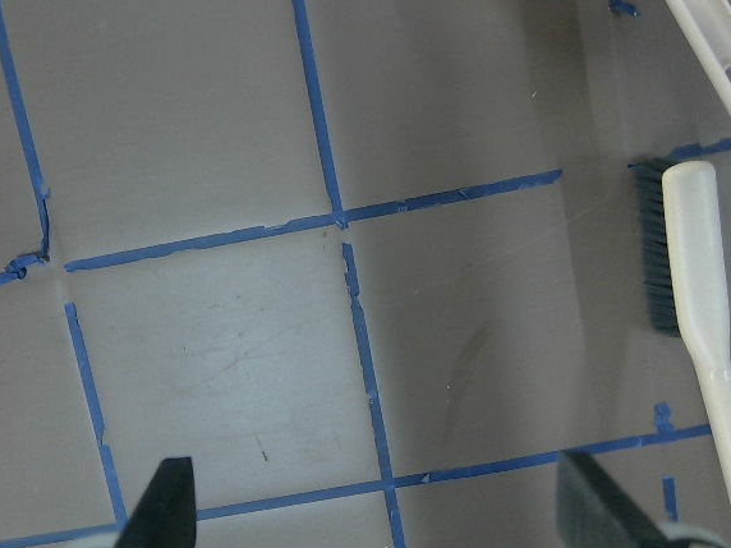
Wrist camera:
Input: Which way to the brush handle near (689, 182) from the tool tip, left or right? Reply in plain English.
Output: In this image, the brush handle near (689, 182) sits on the gripper's right.
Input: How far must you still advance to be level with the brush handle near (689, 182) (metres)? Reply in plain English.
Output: For the fingertips to be even with the brush handle near (689, 182), the arm must advance 0.28 m.
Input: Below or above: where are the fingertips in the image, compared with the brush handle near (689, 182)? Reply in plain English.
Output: The fingertips appear below the brush handle near (689, 182) in the image.
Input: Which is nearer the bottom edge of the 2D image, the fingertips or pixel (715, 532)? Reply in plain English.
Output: Pixel (715, 532) is closer to the bottom edge than the fingertips.
